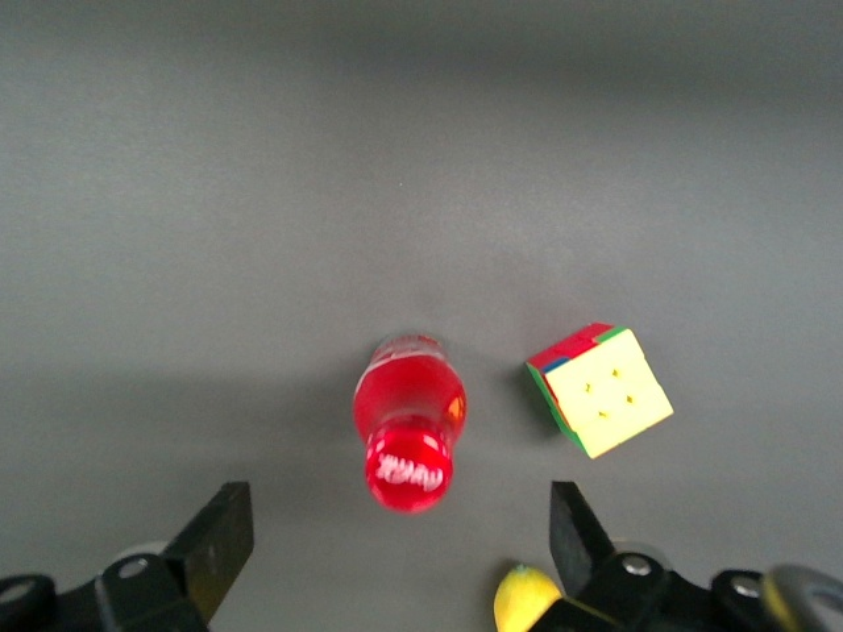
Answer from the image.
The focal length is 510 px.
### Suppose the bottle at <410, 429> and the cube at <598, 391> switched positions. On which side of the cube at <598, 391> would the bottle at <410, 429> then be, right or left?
right

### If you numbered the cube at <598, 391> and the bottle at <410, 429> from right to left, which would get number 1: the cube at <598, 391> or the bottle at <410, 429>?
the cube

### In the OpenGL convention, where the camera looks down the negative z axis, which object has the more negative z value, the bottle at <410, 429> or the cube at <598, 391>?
the cube

